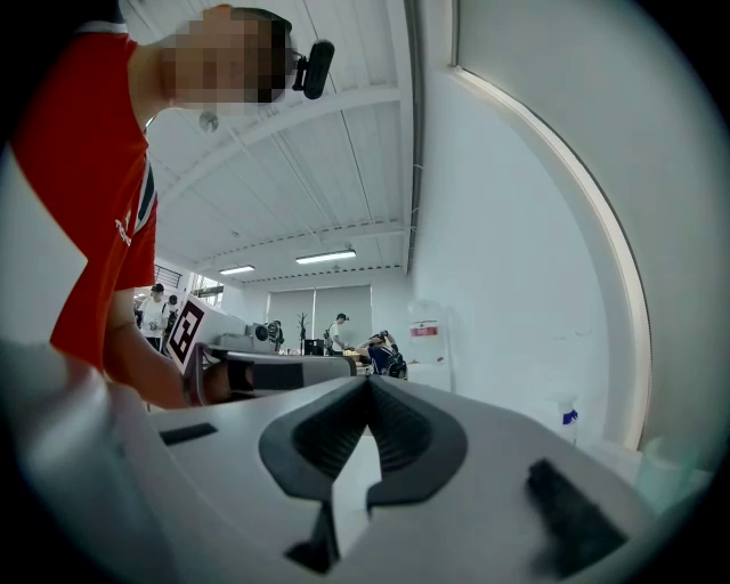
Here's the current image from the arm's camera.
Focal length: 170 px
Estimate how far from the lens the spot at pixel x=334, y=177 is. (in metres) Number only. 1.926
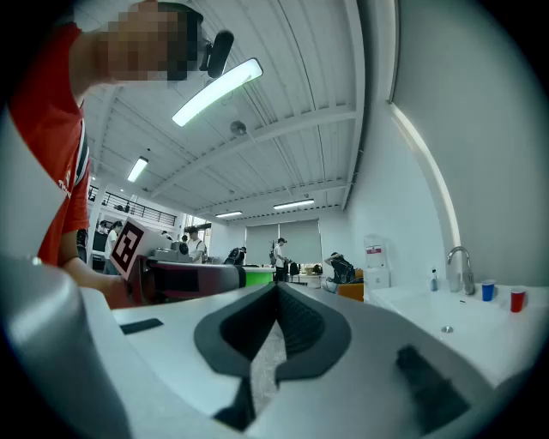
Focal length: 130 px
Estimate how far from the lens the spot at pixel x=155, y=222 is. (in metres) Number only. 4.944
